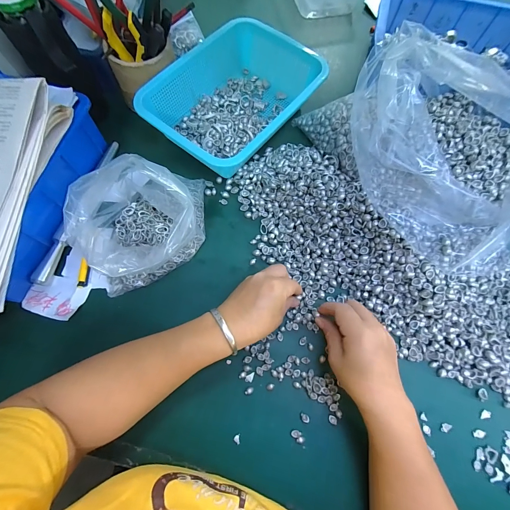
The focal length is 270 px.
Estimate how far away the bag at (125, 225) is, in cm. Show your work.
Opposite edges: (125, 153), (124, 292)
Actual span ≈ 18.2 cm
Apparent span = √((125 - 124)² + (292 - 153)²) = 139 px
Distance = focal length × actual span / apparent span = 270 × 18.2 / 139 = 35.4 cm
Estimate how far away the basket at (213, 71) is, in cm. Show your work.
Opposite edges: (176, 145), (287, 35)
Actual span ≈ 25.1 cm
Apparent span = √((287 - 176)² + (145 - 35)²) = 156 px
Distance = focal length × actual span / apparent span = 270 × 25.1 / 156 = 43.4 cm
